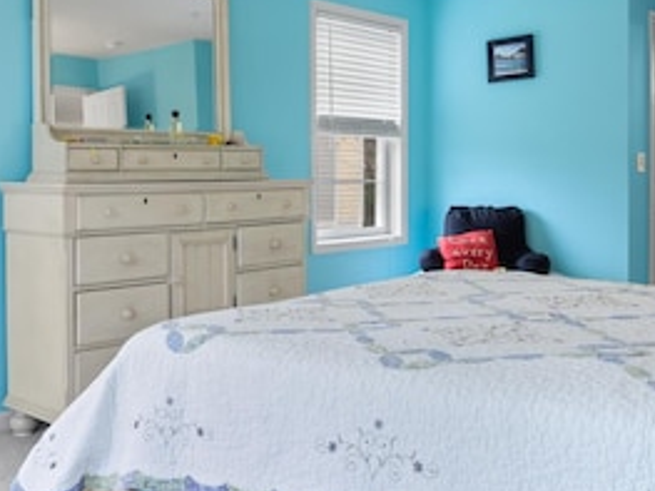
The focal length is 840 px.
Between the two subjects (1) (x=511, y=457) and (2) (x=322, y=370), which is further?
(2) (x=322, y=370)

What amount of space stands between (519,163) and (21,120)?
11.0 feet

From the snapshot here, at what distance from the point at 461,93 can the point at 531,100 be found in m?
0.54

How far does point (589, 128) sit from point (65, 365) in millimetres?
3600

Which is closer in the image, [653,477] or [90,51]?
[653,477]

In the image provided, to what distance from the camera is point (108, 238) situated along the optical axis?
11.5ft

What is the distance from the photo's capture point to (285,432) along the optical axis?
1.73 m

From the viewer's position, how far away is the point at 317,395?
67.4 inches

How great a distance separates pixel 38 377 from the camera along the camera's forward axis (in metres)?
3.58

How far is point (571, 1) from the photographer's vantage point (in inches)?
213

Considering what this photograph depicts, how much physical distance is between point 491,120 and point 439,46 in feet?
2.31

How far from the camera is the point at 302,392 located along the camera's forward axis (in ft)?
5.68

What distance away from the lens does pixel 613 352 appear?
1754 mm

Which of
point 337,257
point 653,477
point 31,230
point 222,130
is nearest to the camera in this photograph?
point 653,477

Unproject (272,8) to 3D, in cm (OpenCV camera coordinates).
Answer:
(-33, -141, 491)

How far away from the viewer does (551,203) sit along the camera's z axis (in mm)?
5643

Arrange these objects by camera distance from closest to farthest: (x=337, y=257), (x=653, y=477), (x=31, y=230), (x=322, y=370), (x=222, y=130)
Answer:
(x=653, y=477) → (x=322, y=370) → (x=31, y=230) → (x=222, y=130) → (x=337, y=257)

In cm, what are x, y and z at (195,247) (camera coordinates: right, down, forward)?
(-61, 1, 387)

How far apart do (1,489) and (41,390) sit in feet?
1.87

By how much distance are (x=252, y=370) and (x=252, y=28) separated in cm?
337

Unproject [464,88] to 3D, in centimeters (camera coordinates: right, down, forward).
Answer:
(97, -112, 597)

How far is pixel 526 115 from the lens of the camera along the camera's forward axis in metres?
5.68

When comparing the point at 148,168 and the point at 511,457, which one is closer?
the point at 511,457
